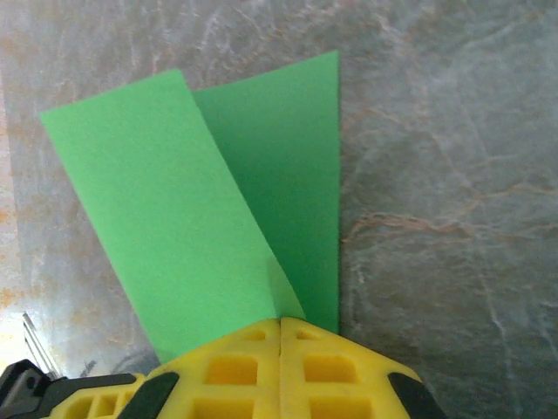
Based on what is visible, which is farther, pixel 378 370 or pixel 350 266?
pixel 350 266

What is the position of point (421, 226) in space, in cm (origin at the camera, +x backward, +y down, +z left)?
(-7.7, 0.4, -3.1)

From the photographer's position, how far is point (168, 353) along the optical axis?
5.26 inches

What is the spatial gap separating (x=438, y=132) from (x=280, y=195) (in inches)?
1.74

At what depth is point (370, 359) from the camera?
0.069m

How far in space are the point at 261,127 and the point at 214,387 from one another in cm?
6.8

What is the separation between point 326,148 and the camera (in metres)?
0.087

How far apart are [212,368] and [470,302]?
0.055 m

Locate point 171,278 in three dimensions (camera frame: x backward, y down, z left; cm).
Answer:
(-11.8, 2.5, 3.9)

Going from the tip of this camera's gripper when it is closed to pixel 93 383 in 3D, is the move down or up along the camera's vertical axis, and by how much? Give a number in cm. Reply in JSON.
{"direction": "down", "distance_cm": 5.1}

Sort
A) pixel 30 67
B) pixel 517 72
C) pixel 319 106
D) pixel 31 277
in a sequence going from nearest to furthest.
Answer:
1. pixel 517 72
2. pixel 319 106
3. pixel 30 67
4. pixel 31 277

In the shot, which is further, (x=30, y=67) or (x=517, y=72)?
(x=30, y=67)

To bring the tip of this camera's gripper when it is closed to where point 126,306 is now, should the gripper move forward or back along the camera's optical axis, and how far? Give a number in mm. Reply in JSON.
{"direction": "forward", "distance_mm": 124}

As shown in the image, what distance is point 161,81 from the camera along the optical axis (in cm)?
10.2

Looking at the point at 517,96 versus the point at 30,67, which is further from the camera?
the point at 30,67

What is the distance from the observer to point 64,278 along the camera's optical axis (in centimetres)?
34.1

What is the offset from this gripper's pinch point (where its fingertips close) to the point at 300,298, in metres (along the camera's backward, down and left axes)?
(-0.005, -0.008, -0.005)

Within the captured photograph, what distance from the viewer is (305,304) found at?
0.098m

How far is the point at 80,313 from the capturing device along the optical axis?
0.307 metres

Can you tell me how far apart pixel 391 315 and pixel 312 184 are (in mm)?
38

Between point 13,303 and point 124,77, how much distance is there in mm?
600

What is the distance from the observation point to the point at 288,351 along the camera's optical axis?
72mm

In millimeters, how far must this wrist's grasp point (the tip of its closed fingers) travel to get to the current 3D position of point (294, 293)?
12

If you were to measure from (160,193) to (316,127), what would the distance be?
54 millimetres

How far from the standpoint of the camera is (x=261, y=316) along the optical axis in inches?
4.00

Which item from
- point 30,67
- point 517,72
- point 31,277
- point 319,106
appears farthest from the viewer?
point 31,277

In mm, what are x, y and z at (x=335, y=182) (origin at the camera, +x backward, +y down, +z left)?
(-87, -6, -13)
